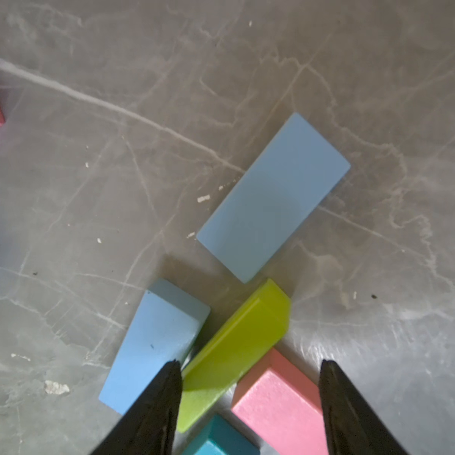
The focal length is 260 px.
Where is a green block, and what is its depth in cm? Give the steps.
Pixel: (257, 326)
Edges: (210, 340), (243, 374)
Apparent size = sqrt((243 - 210)**2 + (374 - 340)**2) = 47 px
Real size ~ 1.8 cm
Depth = focal length * real size / apparent size = 260 * 1.8 / 47 = 10.0 cm
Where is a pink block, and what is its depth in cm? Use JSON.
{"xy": [277, 405], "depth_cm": 11.1}
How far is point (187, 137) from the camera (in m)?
0.12
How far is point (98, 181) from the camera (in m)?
0.12
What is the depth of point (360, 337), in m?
0.12
